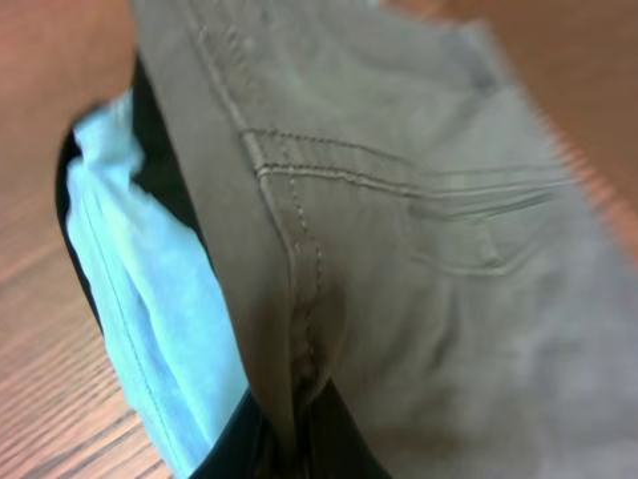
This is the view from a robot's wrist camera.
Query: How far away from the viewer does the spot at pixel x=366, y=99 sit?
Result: Close to 9.2 inches.
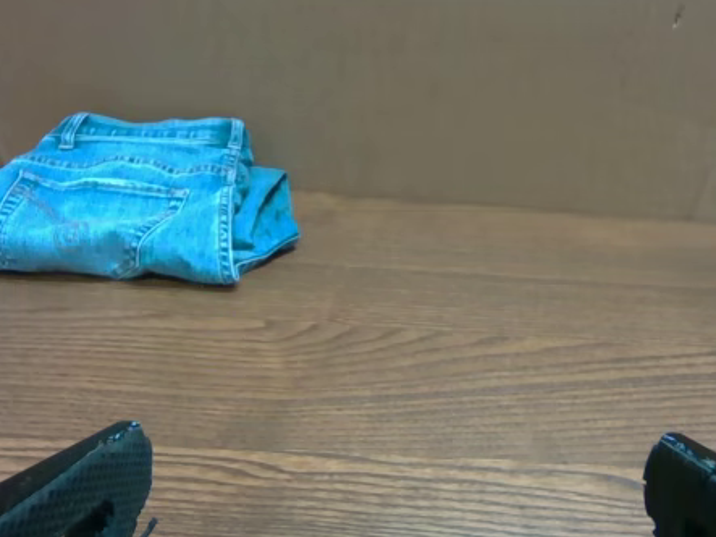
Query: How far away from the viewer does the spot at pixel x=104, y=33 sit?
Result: Close to 21.7 inches.
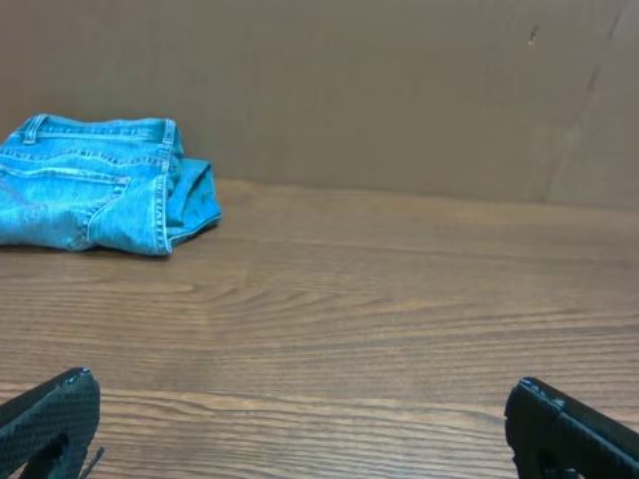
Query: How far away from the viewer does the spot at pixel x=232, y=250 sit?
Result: Close to 17.7 inches.
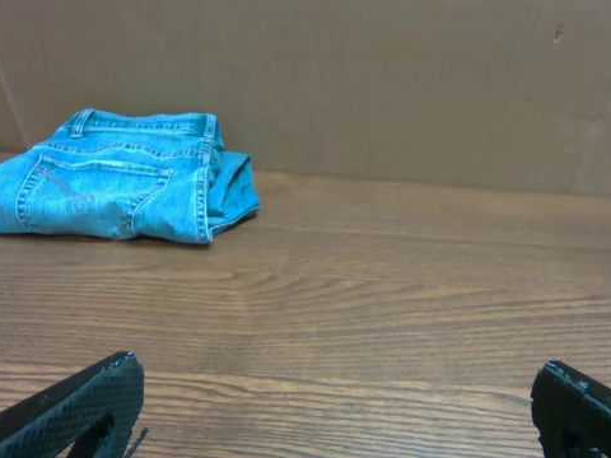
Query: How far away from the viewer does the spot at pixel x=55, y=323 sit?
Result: Close to 13.3 inches.
